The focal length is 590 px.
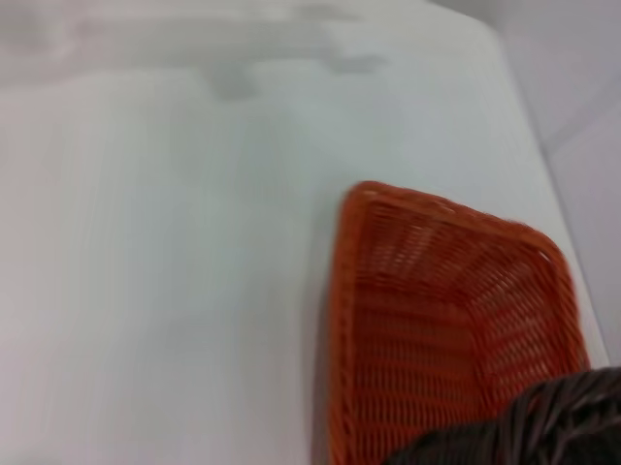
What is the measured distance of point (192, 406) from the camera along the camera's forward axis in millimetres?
366

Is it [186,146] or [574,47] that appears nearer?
[186,146]

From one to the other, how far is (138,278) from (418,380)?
0.219 meters

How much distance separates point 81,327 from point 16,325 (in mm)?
36

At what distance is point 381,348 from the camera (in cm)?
44.6

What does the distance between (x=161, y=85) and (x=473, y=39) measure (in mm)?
419

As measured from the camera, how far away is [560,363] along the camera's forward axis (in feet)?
1.475

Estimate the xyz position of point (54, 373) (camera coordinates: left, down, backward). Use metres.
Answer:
(0.151, 0.081, -0.342)

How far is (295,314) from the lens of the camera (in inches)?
16.94

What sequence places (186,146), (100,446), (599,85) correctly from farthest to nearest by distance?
(599,85) → (186,146) → (100,446)

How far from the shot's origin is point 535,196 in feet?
2.064

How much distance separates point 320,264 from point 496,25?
0.473 metres

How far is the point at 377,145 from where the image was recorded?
1.838ft

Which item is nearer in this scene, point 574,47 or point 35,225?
point 35,225

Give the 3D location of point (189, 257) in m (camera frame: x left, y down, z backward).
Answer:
(0.090, 0.017, -0.416)

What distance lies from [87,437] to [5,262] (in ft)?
0.387

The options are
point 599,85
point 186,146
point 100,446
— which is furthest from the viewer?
point 599,85

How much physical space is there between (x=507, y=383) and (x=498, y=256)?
0.101 meters

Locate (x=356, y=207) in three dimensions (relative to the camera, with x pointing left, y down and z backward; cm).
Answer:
(-2.8, -1.8, -41.4)

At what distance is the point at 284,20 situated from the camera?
0.583m

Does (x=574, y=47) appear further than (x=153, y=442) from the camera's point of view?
Yes

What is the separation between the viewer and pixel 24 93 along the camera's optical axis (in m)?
0.422

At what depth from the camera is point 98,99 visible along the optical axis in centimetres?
44.6
